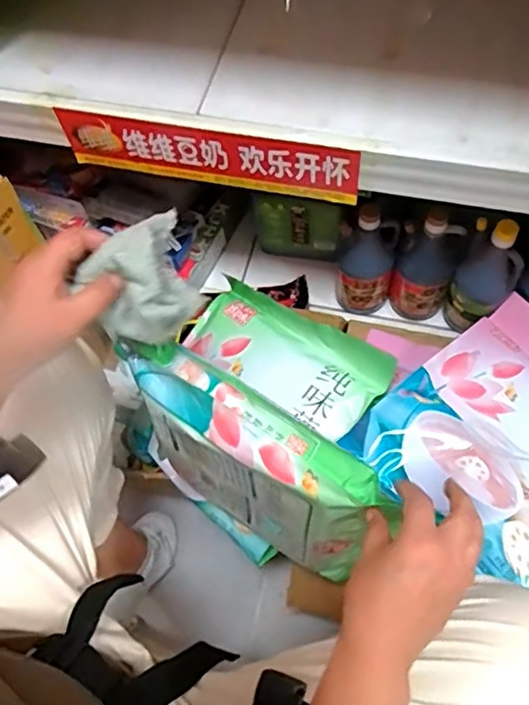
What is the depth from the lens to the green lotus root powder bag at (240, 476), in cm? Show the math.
Edges: (116, 347), (393, 532)
Real size parallel to the image plane ≈ 35.6 cm
Size in pixels = √((393 - 116)² + (532 - 347)²) = 333 px
Focal length ≈ 570 px
Depth = focal length × real size / size in pixels = 570 × 35.6 / 333 = 60.9 cm
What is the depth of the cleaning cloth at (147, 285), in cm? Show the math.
Edges: (73, 289), (172, 244)
Real size parallel to the image plane ≈ 9.1 cm
Size in pixels = √((172 - 73)² + (289 - 244)²) = 109 px
Depth = focal length × real size / size in pixels = 570 × 9.1 / 109 = 47.6 cm
